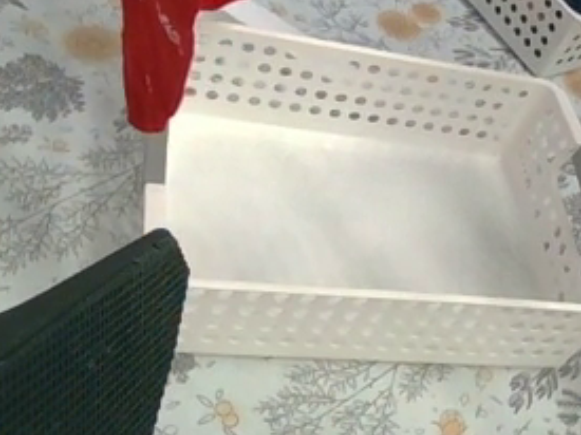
**Question:** How far is the spot at (x=108, y=106) from where the picture was taken?
**Answer:** 654 mm

**Question:** What's the front-to-back distance from the spot at (x=157, y=207) to the spot at (x=83, y=47), relative to the camera?
**Answer:** 178 mm

**Question:** Which is closest to the camera between the spot at (x=231, y=292) and the spot at (x=336, y=72)?
**Answer:** The spot at (x=231, y=292)

**Question:** Report the depth value at the spot at (x=7, y=195).
**Answer:** 591 mm

